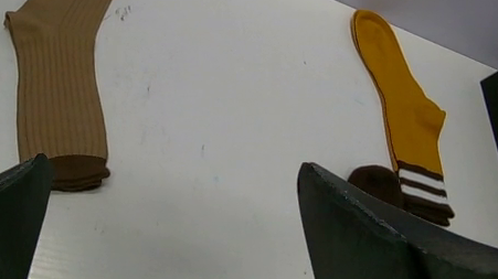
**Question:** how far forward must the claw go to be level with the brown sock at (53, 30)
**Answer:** 27.7 centimeters

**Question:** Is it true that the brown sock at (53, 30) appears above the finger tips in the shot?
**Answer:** Yes

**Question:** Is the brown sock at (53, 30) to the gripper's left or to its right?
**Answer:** Left

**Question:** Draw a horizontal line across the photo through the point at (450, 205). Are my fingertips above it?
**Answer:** Yes

